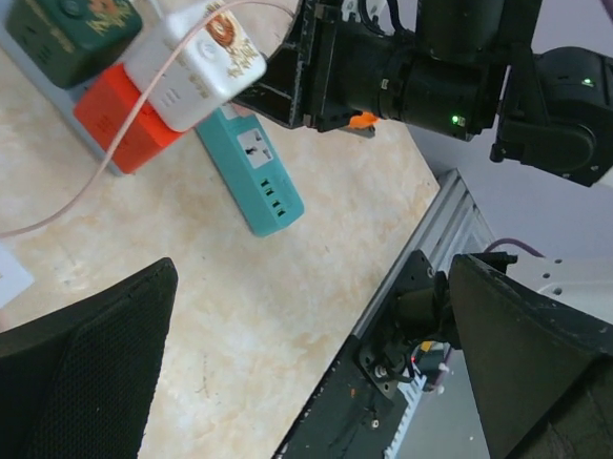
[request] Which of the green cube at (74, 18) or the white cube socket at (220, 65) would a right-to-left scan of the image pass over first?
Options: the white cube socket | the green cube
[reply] the white cube socket
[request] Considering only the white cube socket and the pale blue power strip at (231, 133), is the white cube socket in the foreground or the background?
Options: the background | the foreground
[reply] the foreground
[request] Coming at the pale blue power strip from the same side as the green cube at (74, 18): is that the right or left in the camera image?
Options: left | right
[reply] left
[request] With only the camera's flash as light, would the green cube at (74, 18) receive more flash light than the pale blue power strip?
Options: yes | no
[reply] yes
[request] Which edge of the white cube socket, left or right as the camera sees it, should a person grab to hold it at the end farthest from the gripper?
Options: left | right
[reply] left
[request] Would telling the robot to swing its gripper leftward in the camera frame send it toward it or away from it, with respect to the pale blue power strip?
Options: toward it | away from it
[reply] toward it
